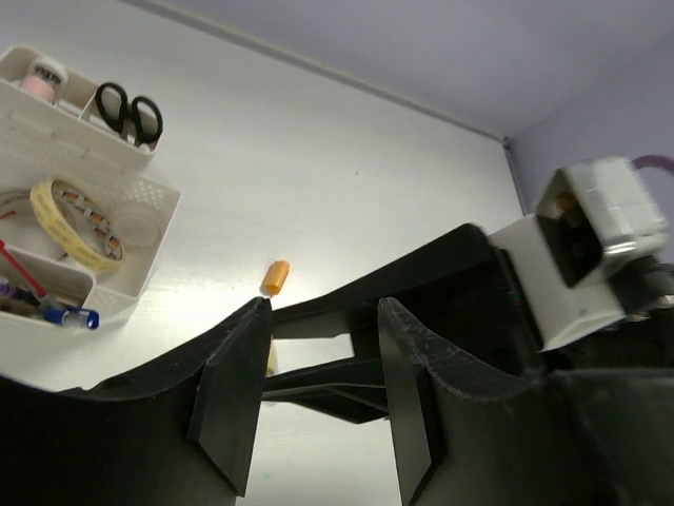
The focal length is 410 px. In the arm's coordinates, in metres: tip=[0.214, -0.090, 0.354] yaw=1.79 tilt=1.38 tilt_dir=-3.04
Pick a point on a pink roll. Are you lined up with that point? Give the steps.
Pink roll: at (34, 84)
Spot straight below the gripper: (160, 403)
Error right in the picture: about -0.158 m
Error up in the picture: about 0.215 m
Picture right, in the arm's axes = (cos(yaw), sin(yaw)) = (cos(1.79), sin(1.79)) = (-0.217, 0.976)
Picture up, in the arm's axes = (-sin(yaw), cos(yaw)) = (-0.976, -0.217)
Move = error right * picture right + error up * picture up = -0.158 * (-0.217, 0.976) + 0.215 * (-0.976, -0.217) = (-0.176, -0.201) m
New position = tip + move = (0.214, -0.090) + (-0.176, -0.201) = (0.038, -0.291) m
Length of the move = sqrt((-0.176)^2 + (-0.201)^2) = 0.267 m
Lined up (within 0.02 m)? 0.267 >= 0.02, so no
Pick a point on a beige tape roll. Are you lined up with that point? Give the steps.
Beige tape roll: at (53, 195)
Spot straight below the gripper: (160, 403)
Error right in the picture: about -0.135 m
Error up in the picture: about 0.166 m
Picture right, in the arm's axes = (cos(yaw), sin(yaw)) = (cos(1.79), sin(1.79)) = (-0.217, 0.976)
Picture up, in the arm's axes = (-sin(yaw), cos(yaw)) = (-0.976, -0.217)
Move = error right * picture right + error up * picture up = -0.135 * (-0.217, 0.976) + 0.166 * (-0.976, -0.217) = (-0.133, -0.168) m
New position = tip + move = (0.214, -0.090) + (-0.133, -0.168) = (0.081, -0.258) m
Length of the move = sqrt((-0.133)^2 + (-0.168)^2) = 0.214 m
Lined up (within 0.02 m)? 0.214 >= 0.02, so no
